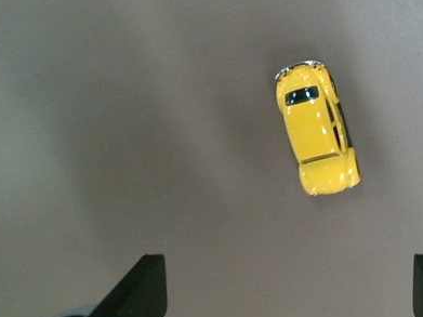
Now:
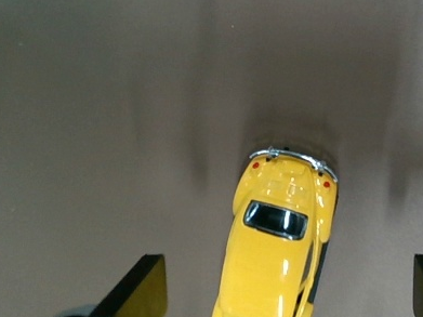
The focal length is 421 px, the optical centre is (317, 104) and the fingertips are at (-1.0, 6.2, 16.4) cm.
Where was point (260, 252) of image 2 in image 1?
[302, 114]
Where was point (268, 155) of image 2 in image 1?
[284, 72]
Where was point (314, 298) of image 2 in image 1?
[351, 142]
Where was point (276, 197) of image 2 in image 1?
[296, 85]
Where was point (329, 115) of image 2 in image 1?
[303, 36]
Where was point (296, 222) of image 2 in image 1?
[312, 90]
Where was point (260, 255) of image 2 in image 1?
[303, 116]
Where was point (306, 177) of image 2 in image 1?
[308, 71]
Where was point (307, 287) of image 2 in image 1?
[338, 126]
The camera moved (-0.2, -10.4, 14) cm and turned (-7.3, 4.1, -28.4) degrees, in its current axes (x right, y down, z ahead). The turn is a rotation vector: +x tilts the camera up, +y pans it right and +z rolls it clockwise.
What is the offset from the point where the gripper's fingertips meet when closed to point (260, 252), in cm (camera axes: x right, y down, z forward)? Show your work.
Same point in image 1: (302, 114)
Lens distortion: small
Corrected for the turn = (302, 114) rotated by (7.3, -4.1, 28.4) degrees = (283, 46)
Shift in y = 46 - 252 = -206 px
Pixels from centre = 46 - 104 = -58 px
Depth = (focal length · move down - pixels from centre · move ahead) / shift = (421 · (-10.4) - (-58) · 14) / (-206) = (-4378.4 - (-812)) / (-206) = -3566.4 / (-206) = 17.3 cm
Right of the camera = (x - centre x) · depth / focal length = (260 - 317) · 17.3 / 421 = -2.3 cm
Down from the camera = (y - centre y) · depth / focal length = (252 - 104) · 17.3 / 421 = 6.1 cm
From the fingertips = (right, down, depth) - fingertips = (-2.3, 6.1, 17.3) - (-1.0, 6.2, 16.4) = (-1.3, -0.1, 0.9) cm
If I closed now, would that point be between the fingertips? maybe
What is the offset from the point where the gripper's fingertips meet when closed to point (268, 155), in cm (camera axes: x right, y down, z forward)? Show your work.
Same point in image 1: (284, 72)
Lens distortion: small
Corrected for the turn = (284, 72) rotated by (7.3, -4.1, 28.4) degrees = (287, -1)
Shift in y = -1 - 155 = -156 px
Pixels from centre = -1 - 104 = -105 px
Depth = (focal length · move down - pixels from centre · move ahead) / shift = (421 · (-10.4) - (-105) · 14) / (-156) = (-4378.4 - (-1470)) / (-156) = -2908.4 / (-156) = 18.6 cm
Right of the camera = (x - centre x) · depth / focal length = (268 - 317) · 18.6 / 421 = -2.2 cm
Down from the camera = (y - centre y) · depth / focal length = (155 - 104) · 18.6 / 421 = 2.3 cm
From the fingertips = (right, down, depth) - fingertips = (-2.2, 2.3, 18.6) - (-1.0, 6.2, 16.4) = (-1.2, -3.9, 2.2) cm
If I closed now, would that point be between the fingertips? no
